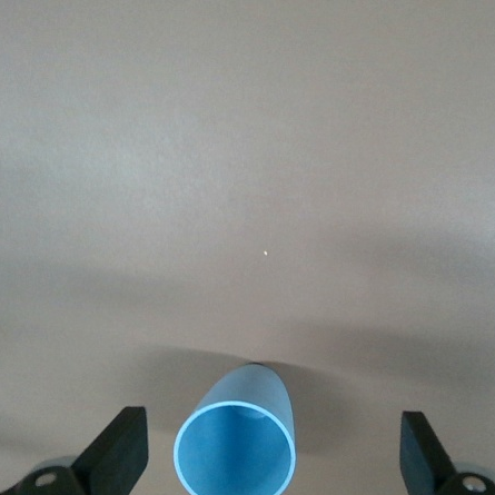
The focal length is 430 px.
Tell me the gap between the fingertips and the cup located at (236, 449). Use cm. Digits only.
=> 20
